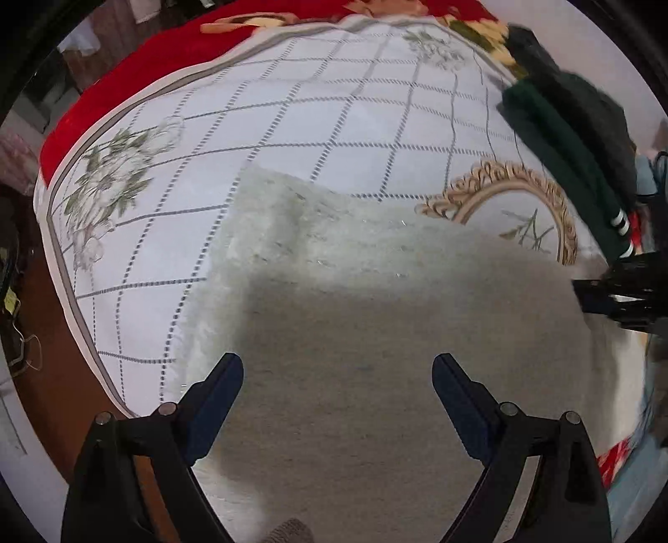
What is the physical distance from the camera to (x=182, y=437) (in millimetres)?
54

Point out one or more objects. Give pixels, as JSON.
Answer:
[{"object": "fluffy white garment", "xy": [375, 334]}, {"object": "printed bedcover", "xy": [292, 125]}]
